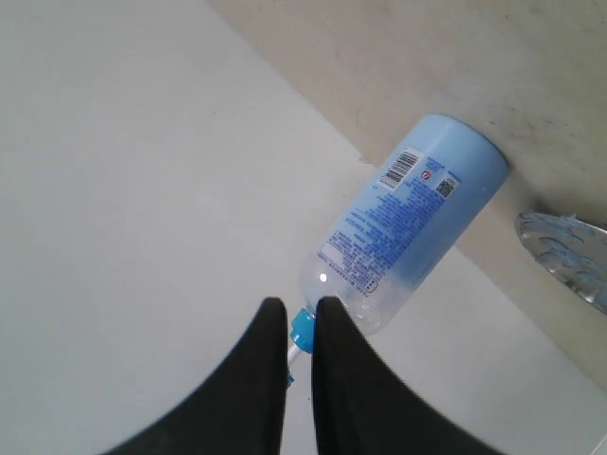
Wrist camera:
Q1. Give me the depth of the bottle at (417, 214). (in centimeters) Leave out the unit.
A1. 35.7

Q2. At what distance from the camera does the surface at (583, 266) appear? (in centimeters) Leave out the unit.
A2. 44.8

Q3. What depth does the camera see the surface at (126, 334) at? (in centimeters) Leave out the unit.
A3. 61.4

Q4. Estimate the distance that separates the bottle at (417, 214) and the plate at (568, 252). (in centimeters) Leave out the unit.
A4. 18.1

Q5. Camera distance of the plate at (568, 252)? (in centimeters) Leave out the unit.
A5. 43.7

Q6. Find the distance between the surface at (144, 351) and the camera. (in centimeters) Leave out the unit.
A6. 62.5

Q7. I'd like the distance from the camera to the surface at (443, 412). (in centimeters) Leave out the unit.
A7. 81.2

